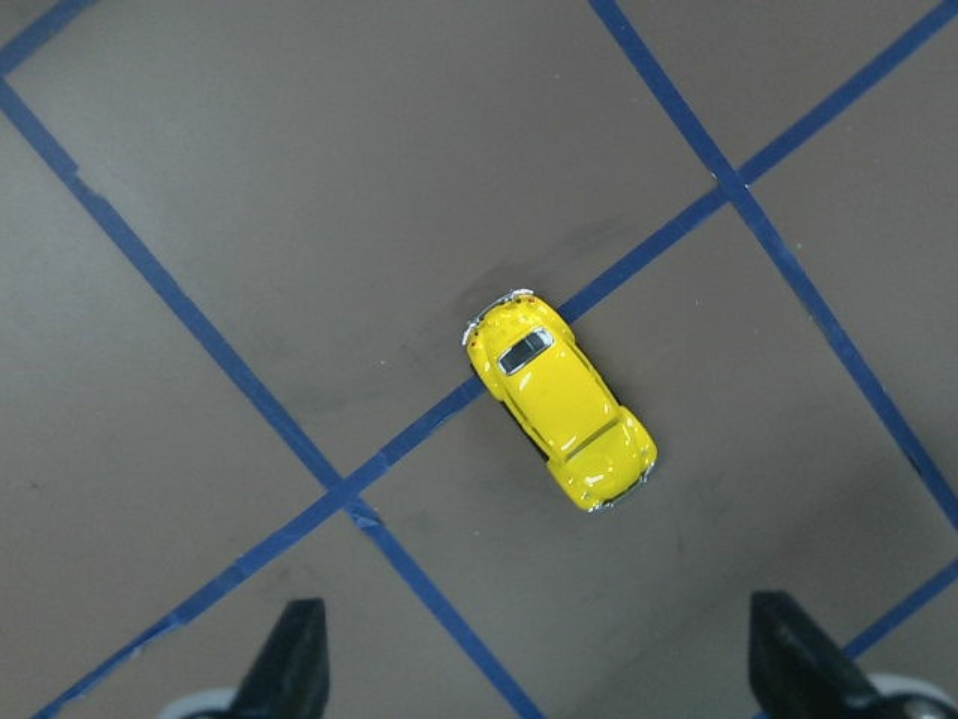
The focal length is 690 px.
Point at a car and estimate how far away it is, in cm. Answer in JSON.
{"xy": [596, 448], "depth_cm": 31.3}
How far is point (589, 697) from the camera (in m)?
0.360
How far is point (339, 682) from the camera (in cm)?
35.0
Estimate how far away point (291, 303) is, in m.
0.325
